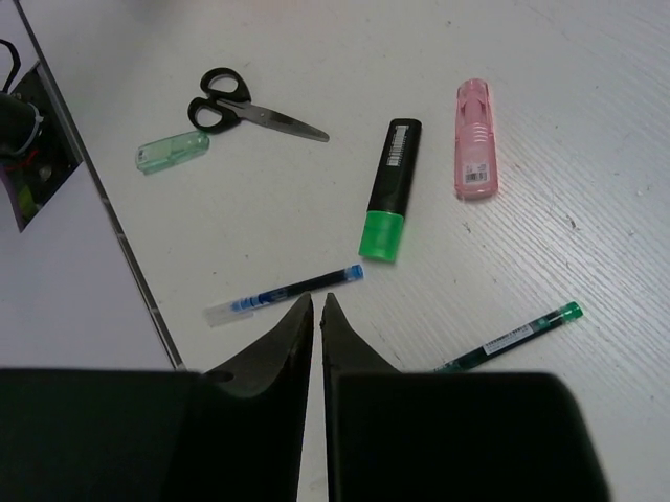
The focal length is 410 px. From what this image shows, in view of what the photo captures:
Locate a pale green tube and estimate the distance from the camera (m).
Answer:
(173, 154), 0.390 m

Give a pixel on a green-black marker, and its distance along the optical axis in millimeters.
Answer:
[389,188], 287 millimeters

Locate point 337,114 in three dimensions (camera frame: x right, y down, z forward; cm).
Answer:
(0.2, -11.7, 33.5)

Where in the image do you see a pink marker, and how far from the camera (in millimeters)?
(475,139), 271 millimeters

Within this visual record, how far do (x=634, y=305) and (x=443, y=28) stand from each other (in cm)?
23.5

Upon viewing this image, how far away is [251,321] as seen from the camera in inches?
12.93

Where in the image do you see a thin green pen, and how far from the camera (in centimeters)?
[513,337], 24.3 centimeters

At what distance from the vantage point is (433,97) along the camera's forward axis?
11.93 inches

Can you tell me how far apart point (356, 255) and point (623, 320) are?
0.169 metres

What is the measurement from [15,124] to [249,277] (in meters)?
0.364

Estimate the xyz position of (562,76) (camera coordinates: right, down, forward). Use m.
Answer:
(0.150, -0.119, 0.268)

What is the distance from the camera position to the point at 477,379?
0.111ft

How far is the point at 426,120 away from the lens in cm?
30.2

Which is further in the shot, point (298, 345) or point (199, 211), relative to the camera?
point (199, 211)

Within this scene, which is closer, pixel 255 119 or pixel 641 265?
pixel 641 265

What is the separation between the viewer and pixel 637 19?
256mm

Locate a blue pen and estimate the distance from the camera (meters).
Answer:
[284, 294], 0.315 meters

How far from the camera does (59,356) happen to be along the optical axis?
1.360 feet

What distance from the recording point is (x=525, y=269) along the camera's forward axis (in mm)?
254

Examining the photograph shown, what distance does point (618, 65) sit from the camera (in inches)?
10.06

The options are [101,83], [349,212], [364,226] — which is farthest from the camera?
[101,83]

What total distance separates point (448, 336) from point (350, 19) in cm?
27.6
